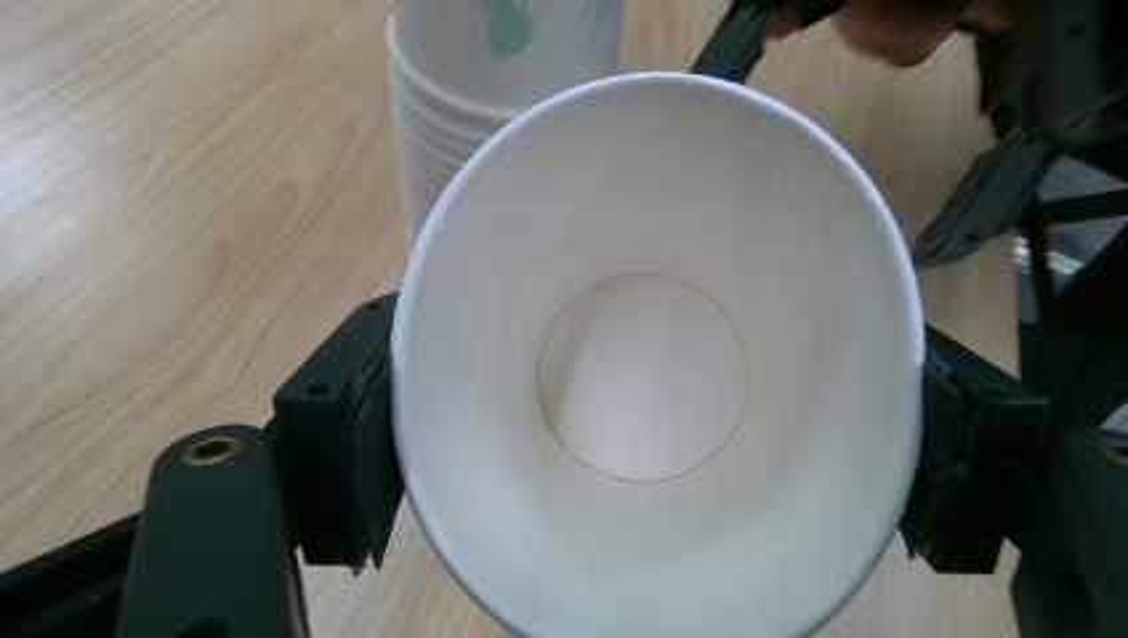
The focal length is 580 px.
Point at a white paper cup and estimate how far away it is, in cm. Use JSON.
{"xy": [661, 338], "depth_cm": 12.4}
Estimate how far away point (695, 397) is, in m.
0.123
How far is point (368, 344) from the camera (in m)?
0.080
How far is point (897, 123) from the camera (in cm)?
36.5
